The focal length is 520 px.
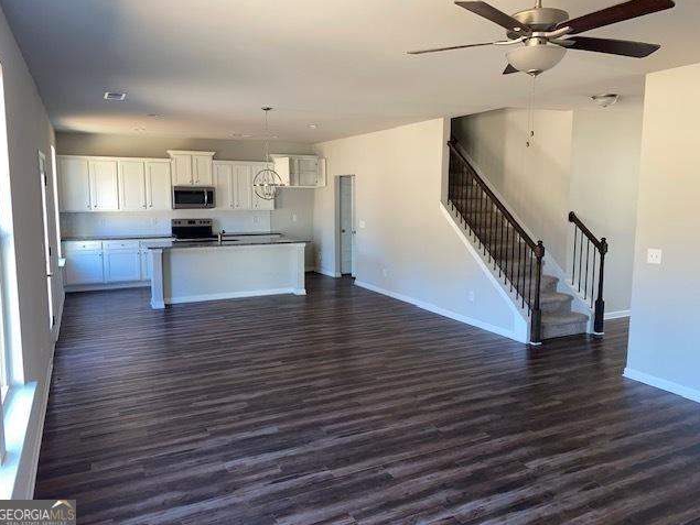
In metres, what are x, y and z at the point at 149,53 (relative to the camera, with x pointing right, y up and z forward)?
(-1.44, 1.50, 3.73)

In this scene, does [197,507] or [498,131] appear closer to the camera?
[197,507]

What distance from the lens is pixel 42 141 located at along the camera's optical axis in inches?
218

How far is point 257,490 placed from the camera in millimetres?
2884

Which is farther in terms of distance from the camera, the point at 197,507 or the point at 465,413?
the point at 465,413

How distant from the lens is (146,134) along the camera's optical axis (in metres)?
9.08

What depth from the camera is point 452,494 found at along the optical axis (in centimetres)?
285

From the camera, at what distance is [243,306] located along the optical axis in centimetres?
767

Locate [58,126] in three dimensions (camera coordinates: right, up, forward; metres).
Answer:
(-4.37, 2.05, 7.83)

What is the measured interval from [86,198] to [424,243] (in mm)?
5715

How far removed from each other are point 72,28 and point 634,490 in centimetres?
424

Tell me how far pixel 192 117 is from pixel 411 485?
18.3 ft

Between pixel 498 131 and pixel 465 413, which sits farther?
pixel 498 131

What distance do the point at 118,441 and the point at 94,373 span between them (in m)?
1.55

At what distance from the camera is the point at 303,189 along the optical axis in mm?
10779

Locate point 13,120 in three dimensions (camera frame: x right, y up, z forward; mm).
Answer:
(-2046, 865, 3169)

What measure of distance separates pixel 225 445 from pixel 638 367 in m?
3.64

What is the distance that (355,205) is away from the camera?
9429 mm

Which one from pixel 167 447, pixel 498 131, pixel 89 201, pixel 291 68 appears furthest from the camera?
pixel 89 201

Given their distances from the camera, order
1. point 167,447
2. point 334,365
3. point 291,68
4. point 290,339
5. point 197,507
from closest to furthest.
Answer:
point 197,507 < point 167,447 < point 291,68 < point 334,365 < point 290,339

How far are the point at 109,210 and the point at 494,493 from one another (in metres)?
8.16

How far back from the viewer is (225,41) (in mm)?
3400

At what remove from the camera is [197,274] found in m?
7.97
